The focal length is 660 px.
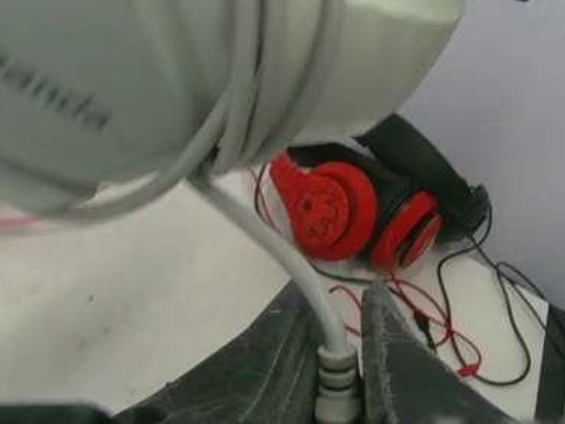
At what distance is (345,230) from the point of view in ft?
1.82

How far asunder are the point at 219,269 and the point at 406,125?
208mm

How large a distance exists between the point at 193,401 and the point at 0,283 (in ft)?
1.37

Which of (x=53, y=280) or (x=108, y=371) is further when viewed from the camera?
(x=53, y=280)

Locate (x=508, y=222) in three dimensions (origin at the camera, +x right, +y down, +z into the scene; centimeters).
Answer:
(25.6, 1.2, 72.1)

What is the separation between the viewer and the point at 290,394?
8.9 centimetres

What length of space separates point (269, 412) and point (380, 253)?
0.50 metres

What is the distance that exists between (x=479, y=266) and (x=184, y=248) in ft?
1.04

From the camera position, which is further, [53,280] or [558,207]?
[558,207]

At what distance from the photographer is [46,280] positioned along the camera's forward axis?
1.561 ft

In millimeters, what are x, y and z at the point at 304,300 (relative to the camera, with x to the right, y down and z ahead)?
(4, 16, 123)

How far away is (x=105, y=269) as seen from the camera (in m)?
0.50

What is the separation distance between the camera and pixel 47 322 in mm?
447

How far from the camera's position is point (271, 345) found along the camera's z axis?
0.334 ft

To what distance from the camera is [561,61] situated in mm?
631

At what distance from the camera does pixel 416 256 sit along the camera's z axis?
0.59m

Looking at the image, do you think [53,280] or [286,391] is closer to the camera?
[286,391]
